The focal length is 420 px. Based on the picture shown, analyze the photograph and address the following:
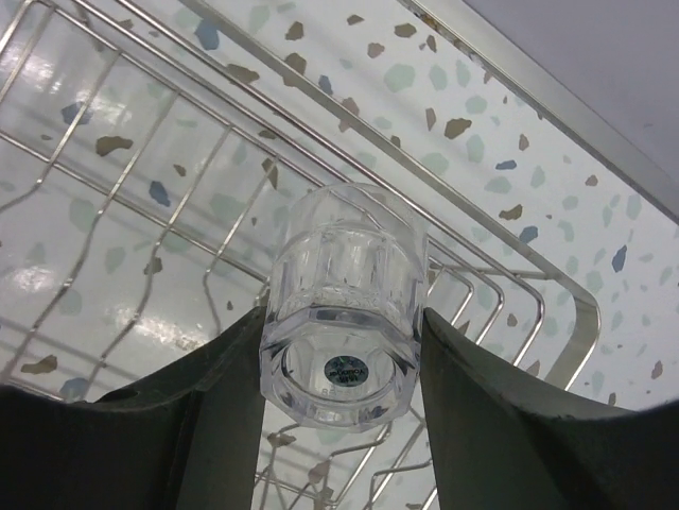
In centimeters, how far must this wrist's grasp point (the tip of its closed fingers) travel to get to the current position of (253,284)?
12.6

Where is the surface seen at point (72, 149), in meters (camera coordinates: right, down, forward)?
(-0.149, -0.061, 0.223)

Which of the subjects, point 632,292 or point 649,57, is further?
point 632,292

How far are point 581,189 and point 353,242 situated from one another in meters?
0.26

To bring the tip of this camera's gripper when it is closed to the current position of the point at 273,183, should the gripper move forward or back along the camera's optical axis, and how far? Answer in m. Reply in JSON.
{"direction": "forward", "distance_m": 0.103}

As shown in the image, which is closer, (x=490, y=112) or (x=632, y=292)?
(x=490, y=112)

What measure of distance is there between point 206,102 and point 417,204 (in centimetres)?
14.2

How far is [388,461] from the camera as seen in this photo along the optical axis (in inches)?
12.28

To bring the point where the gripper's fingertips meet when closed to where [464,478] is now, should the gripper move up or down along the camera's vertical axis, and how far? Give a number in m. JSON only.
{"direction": "down", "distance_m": 0.028}

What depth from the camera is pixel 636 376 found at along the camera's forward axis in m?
0.36

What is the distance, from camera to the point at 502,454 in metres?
0.07

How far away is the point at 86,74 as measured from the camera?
21.8 centimetres

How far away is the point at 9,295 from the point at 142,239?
0.253 feet

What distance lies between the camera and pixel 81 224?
231mm

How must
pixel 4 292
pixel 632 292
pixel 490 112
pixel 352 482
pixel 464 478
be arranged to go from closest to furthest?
1. pixel 464 478
2. pixel 4 292
3. pixel 490 112
4. pixel 352 482
5. pixel 632 292

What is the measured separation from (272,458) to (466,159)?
0.24 meters

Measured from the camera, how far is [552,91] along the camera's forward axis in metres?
0.29

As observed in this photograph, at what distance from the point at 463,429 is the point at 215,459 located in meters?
0.05

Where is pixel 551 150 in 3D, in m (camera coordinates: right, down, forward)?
(0.145, -0.079, 0.296)

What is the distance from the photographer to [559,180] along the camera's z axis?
302mm

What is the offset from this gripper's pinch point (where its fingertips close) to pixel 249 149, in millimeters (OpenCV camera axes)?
(-56, -84, 96)

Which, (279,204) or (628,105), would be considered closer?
(279,204)

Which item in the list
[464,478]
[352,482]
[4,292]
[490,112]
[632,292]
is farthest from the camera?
[632,292]

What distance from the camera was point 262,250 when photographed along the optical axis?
0.26m

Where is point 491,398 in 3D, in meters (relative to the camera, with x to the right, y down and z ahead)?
(0.024, 0.023, 0.070)

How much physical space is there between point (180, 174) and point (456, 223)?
18.0cm

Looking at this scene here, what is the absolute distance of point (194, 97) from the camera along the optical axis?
233 mm
